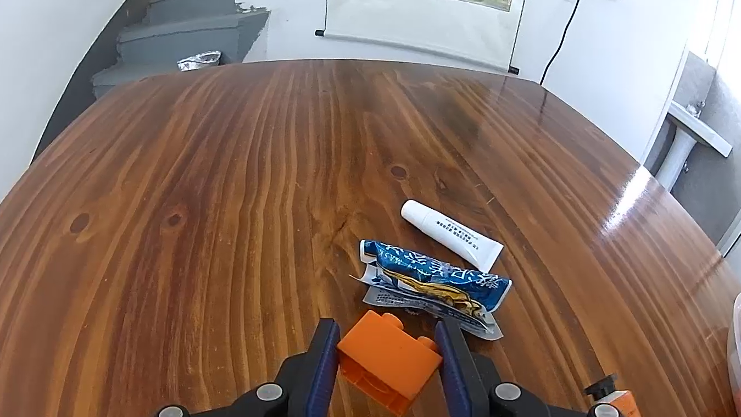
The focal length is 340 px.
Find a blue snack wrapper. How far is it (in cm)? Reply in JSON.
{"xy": [434, 285], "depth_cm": 17.6}
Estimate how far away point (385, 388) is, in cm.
10.1
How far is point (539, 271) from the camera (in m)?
0.240
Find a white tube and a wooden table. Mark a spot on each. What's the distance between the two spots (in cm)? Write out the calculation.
White tube: pixel (451, 233), depth ≈ 23.7 cm
Wooden table: pixel (198, 204), depth ≈ 25.1 cm
Offset in the image plane ≈ 20.4 cm
Depth offset = 25.1 - 23.7 = 1.4 cm
Total distance = sqrt(offset in the image plane^2 + depth offset^2) = sqrt(20.4^2 + 1.4^2) = 20.4 cm
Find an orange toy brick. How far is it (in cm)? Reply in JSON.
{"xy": [388, 363], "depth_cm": 10.3}
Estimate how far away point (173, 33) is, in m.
1.103
